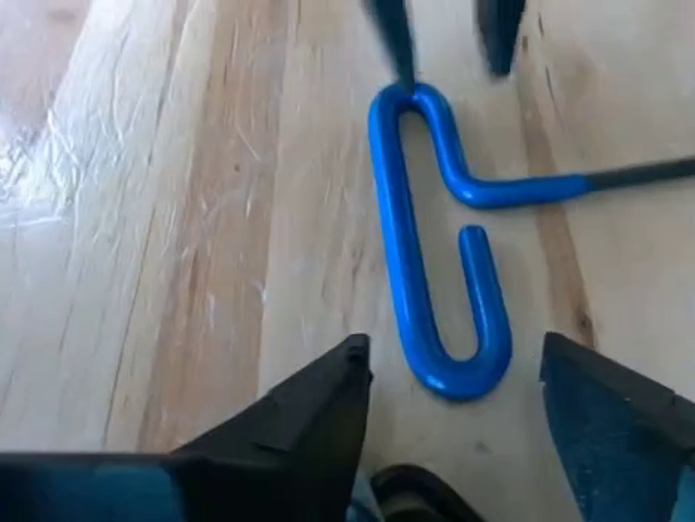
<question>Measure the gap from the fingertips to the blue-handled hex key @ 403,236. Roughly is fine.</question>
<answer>0.04 metres</answer>
